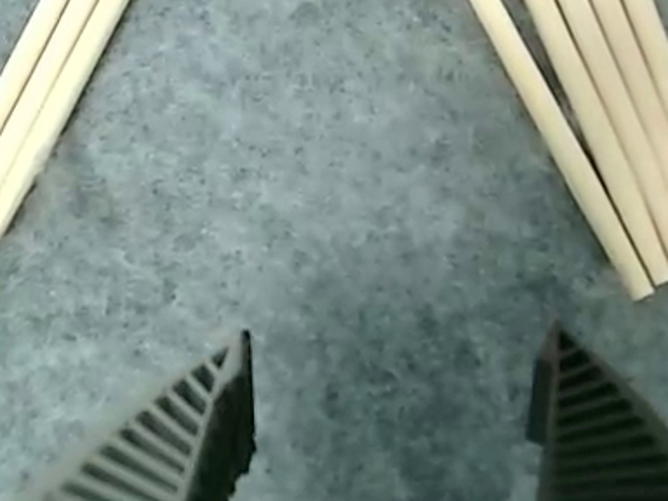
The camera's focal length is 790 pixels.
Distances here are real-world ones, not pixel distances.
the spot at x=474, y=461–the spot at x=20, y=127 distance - 11 cm
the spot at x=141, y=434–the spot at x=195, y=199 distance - 7 cm
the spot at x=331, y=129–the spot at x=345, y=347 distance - 4 cm
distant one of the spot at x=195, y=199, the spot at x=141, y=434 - The spot at x=195, y=199
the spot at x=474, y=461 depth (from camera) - 15 cm
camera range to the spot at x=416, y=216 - 16 cm
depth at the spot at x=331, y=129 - 16 cm
